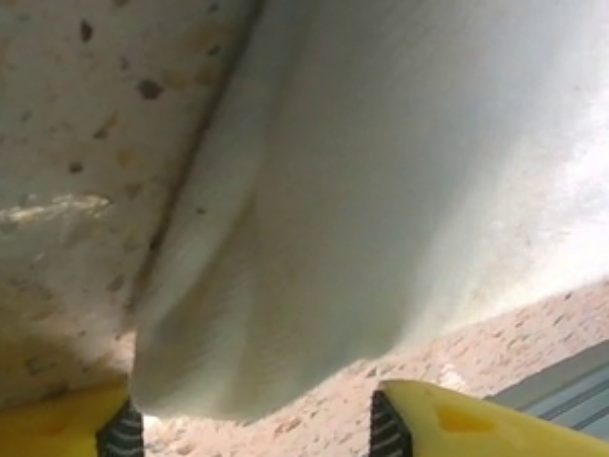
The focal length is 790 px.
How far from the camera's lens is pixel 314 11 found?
62mm

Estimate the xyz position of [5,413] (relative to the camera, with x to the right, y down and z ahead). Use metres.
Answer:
(-0.030, 0.018, 0.079)

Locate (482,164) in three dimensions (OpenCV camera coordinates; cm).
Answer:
(1.8, -0.7, 8.3)

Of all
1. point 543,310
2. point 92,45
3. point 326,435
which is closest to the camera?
point 92,45

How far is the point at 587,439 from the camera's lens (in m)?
0.079

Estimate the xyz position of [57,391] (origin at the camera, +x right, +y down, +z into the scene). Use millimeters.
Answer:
(-26, 17, 83)

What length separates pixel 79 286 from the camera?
0.073 metres

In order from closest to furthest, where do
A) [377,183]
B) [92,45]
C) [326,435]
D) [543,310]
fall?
[92,45] < [377,183] < [326,435] < [543,310]

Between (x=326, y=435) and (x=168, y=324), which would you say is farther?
(x=326, y=435)

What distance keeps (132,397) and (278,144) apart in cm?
3.4

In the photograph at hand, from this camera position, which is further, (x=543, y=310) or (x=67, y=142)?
(x=543, y=310)

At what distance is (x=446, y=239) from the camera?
89 millimetres

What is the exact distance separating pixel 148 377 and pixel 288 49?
0.039 metres

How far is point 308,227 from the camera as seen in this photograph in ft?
0.248

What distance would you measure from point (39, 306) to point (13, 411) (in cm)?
1.5

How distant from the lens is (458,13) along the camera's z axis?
65 mm

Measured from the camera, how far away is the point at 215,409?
3.57 inches

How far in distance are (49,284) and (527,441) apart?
0.046 metres

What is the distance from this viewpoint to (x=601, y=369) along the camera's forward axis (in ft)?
0.789

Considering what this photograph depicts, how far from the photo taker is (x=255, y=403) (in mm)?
93

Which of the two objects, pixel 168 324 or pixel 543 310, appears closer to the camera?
pixel 168 324

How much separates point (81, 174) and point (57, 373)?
0.028 meters
